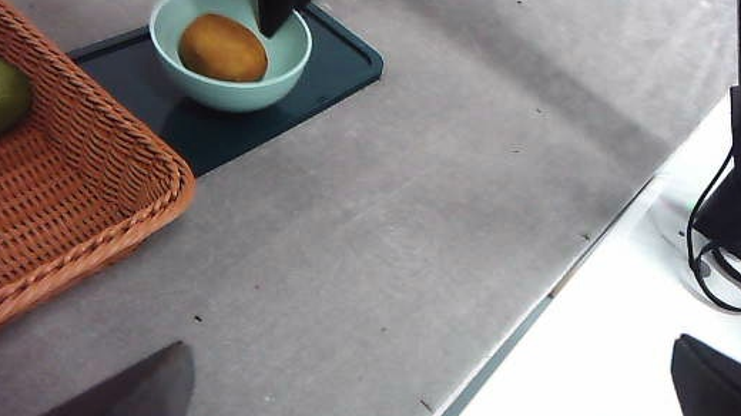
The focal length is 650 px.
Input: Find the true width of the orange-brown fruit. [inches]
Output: 2.8 inches
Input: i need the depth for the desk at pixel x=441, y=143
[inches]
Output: 23.4 inches
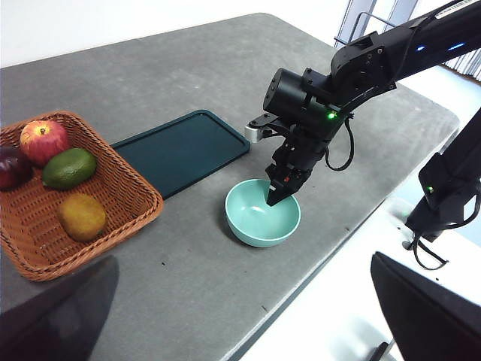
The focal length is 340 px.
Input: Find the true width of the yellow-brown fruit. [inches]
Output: 2.7 inches
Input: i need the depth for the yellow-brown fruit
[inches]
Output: 18.5 inches
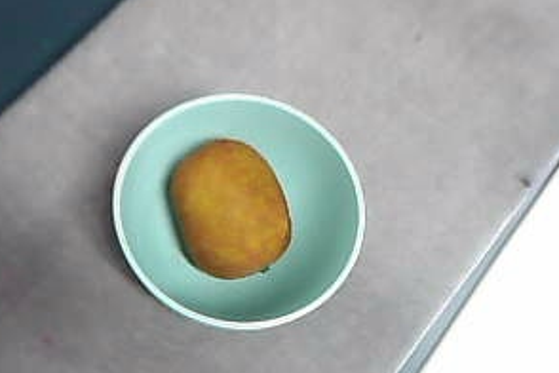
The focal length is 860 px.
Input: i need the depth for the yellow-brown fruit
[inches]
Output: 16.8 inches
